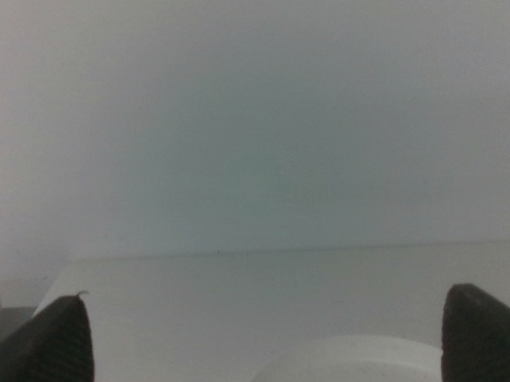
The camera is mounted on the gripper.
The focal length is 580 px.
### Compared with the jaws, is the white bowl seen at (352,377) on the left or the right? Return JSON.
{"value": "right"}

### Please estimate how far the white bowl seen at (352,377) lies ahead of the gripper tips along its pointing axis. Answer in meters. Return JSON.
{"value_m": 0.265}

